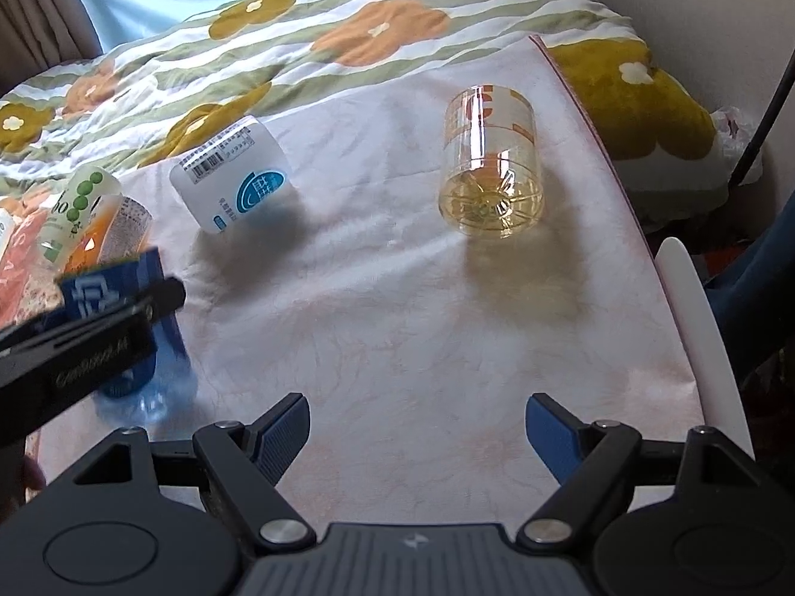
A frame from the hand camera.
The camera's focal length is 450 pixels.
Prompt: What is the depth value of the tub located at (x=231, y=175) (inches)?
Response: approx. 10.8 inches

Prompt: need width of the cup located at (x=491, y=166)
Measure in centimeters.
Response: approx. 5.4 centimeters

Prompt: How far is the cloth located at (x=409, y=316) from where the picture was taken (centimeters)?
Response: approx. 25.0 centimeters

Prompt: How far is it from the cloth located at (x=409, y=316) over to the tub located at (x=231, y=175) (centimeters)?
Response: approx. 15.2 centimeters

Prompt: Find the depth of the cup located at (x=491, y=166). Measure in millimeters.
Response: approx. 226 millimeters

